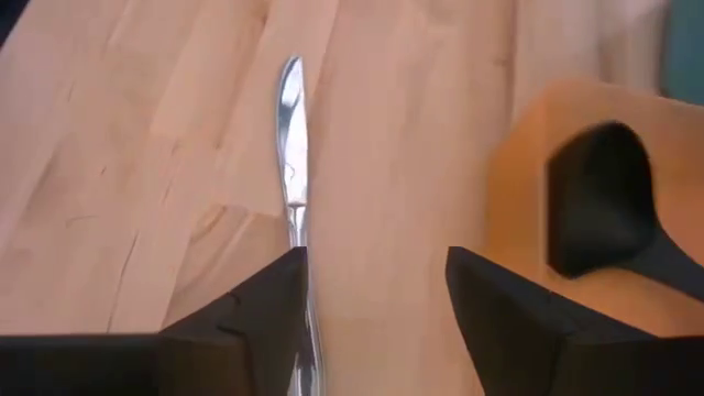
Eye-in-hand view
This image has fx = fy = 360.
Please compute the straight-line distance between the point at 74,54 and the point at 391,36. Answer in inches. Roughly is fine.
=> approximately 8 inches
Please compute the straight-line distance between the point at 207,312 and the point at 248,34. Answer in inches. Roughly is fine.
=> approximately 9 inches
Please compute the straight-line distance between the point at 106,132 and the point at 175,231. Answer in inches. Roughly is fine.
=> approximately 3 inches
